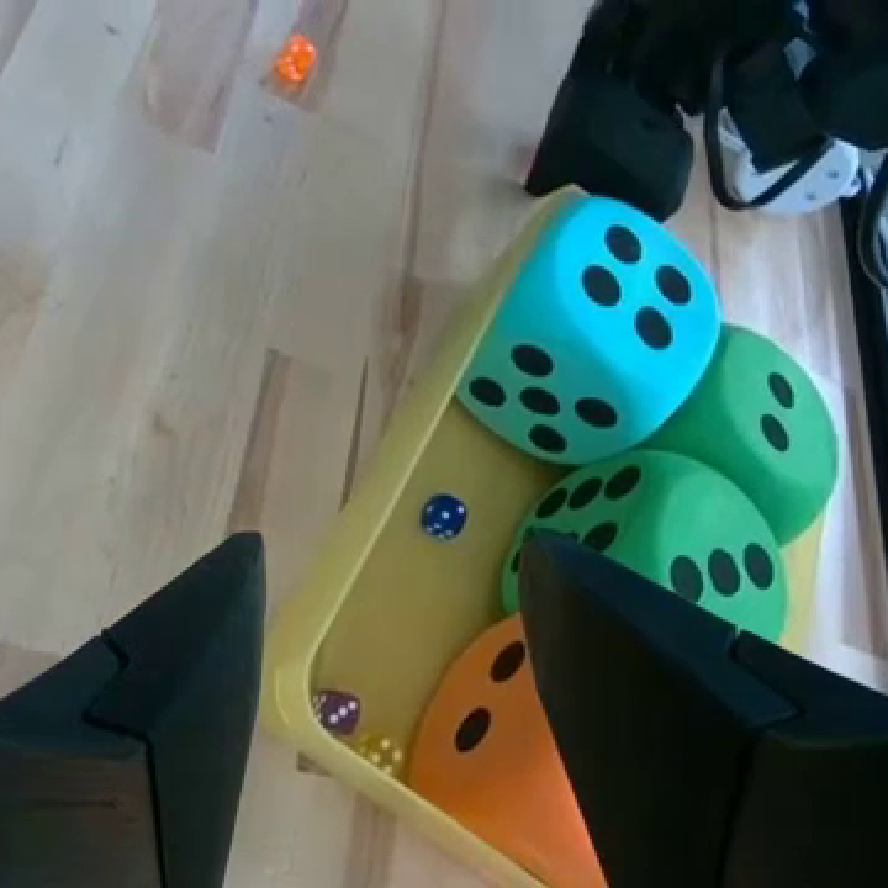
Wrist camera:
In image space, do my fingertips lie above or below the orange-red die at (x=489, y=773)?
Above.
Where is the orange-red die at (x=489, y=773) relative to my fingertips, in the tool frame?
Right: 0.038 m, then down: 0.126 m, then forward: 0.101 m.
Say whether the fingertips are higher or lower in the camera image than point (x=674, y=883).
Higher.
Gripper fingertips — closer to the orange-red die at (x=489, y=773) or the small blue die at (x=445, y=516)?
The orange-red die.
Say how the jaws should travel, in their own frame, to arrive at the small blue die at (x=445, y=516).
Right: 0.036 m, then down: 0.090 m, then forward: 0.207 m.
